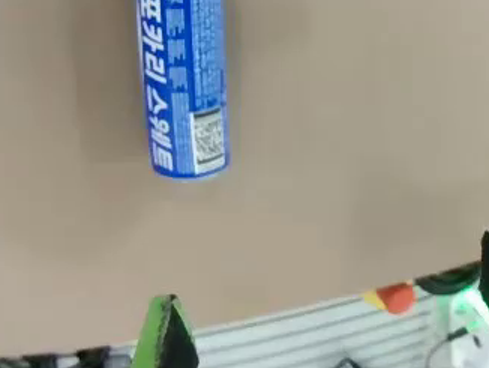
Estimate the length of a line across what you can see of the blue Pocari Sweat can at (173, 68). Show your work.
Real size ≈ 5.0 cm
Opposite edges: (142, 70), (224, 67)
Apparent size = √((224 − 142)² + (70 − 67)²) = 82 px
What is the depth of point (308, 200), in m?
0.432
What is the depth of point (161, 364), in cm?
10.0
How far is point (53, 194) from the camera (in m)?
0.360
